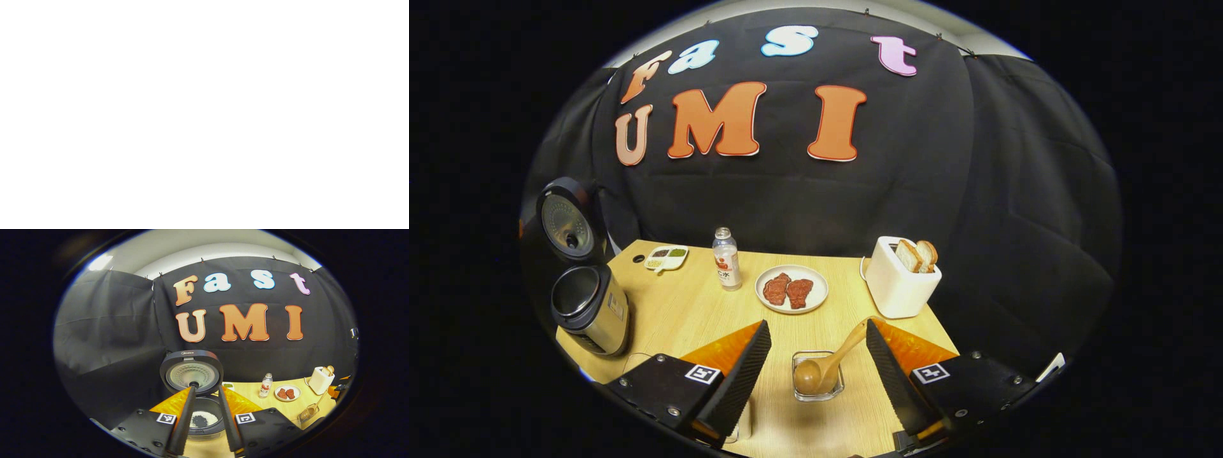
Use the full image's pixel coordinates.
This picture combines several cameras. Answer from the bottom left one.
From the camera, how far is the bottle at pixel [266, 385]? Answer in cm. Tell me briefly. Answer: The camera is 44.8cm from the bottle at pixel [266, 385].
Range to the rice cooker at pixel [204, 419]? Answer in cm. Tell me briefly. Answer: It's roughly 32.6cm from the lens.
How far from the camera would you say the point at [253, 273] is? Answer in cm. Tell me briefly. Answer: 56.1cm from the camera.
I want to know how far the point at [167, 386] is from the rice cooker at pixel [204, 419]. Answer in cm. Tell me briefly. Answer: roughly 23.6cm
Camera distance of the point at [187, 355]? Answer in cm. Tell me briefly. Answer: Estimated at 29.5cm.
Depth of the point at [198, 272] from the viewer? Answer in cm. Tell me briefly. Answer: The depth is 76.2cm.
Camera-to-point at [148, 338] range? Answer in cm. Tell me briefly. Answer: Around 85.9cm.
